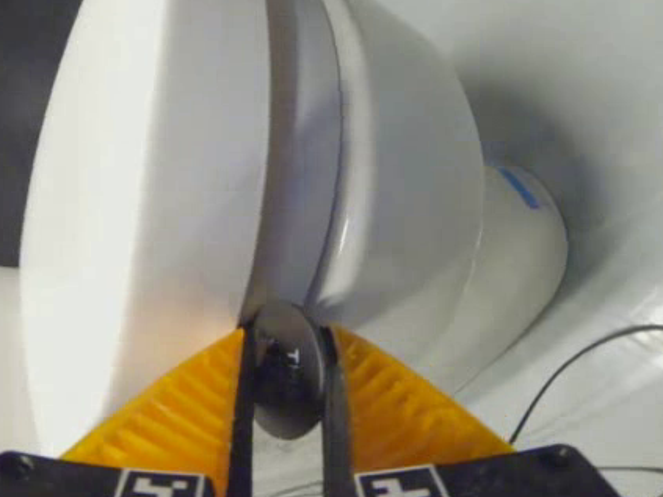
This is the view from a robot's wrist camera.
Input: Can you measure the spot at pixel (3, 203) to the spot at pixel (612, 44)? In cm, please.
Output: about 116.6 cm
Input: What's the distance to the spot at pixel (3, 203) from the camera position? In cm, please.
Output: about 94.8 cm
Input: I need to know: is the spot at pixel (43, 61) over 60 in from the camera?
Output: no
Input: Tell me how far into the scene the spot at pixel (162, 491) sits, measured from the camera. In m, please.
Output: about 0.078 m
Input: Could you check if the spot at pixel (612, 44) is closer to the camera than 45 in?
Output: yes
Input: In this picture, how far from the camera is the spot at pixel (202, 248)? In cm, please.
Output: about 15.4 cm
